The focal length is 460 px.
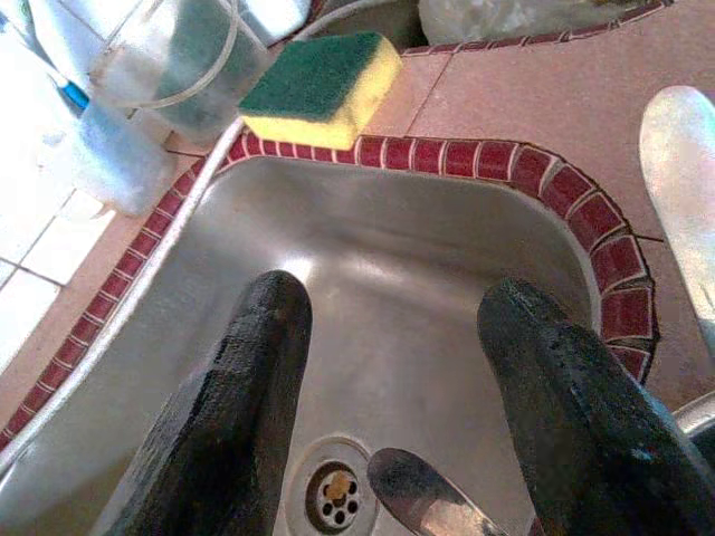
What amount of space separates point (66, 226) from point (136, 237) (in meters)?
0.074

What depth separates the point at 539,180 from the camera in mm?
189

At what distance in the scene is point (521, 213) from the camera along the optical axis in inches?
8.12

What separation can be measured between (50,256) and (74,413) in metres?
0.133

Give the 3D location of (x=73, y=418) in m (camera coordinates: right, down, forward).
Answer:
(-0.211, 0.112, 0.330)

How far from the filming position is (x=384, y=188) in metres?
0.272

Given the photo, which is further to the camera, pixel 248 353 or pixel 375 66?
pixel 375 66

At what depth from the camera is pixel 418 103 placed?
24.9 cm

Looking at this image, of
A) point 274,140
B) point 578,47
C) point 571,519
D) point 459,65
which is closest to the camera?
point 571,519

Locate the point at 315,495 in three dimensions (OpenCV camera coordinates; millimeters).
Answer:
(-35, 180, 352)

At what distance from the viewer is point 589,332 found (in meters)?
0.077

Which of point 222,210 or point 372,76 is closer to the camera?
point 372,76

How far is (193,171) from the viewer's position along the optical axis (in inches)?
14.04

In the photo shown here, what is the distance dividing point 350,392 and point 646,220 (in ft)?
0.893

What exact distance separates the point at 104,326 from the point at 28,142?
157 mm

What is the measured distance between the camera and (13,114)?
0.338 meters

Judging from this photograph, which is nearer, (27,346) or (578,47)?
(578,47)

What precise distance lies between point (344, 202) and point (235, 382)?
265 millimetres

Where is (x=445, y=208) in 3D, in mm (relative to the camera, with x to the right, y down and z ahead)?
(48, -33, 256)

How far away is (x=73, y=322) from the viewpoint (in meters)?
0.347

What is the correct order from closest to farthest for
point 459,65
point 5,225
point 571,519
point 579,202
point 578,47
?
point 571,519
point 579,202
point 578,47
point 459,65
point 5,225

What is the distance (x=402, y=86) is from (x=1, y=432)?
365mm

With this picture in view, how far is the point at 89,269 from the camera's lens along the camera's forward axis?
1.230 ft
